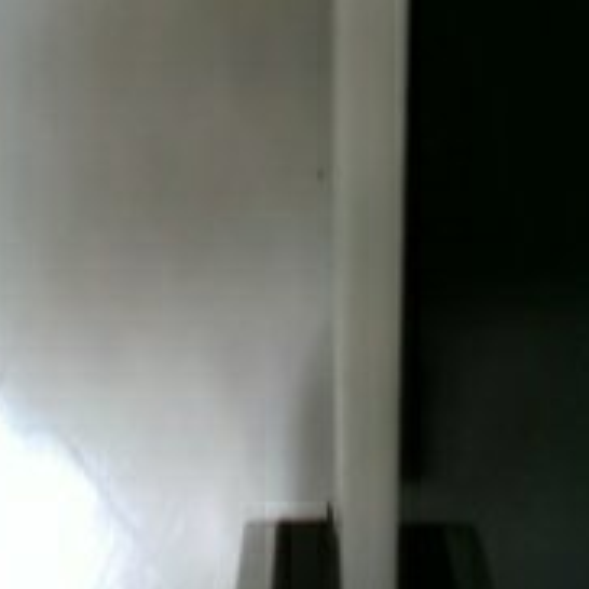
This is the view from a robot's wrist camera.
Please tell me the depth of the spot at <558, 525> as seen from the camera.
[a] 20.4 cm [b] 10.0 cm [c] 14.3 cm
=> [b]
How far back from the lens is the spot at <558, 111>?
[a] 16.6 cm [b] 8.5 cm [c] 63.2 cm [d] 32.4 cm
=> [b]
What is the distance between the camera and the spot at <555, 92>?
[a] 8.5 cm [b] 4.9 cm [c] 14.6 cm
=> [a]
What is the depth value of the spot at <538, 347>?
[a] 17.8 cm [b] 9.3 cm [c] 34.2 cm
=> [b]
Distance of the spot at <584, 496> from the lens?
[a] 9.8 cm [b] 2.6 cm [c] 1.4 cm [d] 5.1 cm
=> [a]
